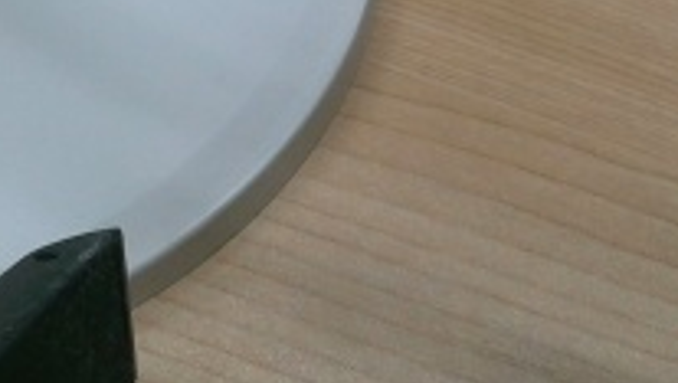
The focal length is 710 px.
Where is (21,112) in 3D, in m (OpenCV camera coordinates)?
(-0.058, -0.014, 0.134)

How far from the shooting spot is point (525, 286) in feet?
0.41

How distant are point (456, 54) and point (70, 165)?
0.263 ft

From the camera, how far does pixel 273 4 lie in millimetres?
145

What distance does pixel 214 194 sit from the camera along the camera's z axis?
4.90 inches

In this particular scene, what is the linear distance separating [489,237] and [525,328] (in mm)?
18

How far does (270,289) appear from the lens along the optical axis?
126mm

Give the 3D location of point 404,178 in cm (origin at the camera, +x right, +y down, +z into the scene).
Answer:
(1.3, -0.2, 13.7)

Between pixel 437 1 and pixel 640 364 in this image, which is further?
pixel 437 1

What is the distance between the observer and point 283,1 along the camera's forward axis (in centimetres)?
14.5

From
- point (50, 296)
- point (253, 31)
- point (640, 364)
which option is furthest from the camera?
point (253, 31)

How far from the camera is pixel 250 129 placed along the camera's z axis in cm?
13.1

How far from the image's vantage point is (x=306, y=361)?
0.12 m

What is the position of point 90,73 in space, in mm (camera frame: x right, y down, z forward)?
(-47, -22, 138)

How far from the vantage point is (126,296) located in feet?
0.29

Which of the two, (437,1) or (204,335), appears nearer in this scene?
(204,335)

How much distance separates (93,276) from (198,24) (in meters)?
0.08

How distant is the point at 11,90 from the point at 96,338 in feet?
0.24

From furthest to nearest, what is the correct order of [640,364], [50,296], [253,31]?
1. [253,31]
2. [640,364]
3. [50,296]

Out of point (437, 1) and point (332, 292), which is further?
point (437, 1)

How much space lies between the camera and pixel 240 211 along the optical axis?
128mm
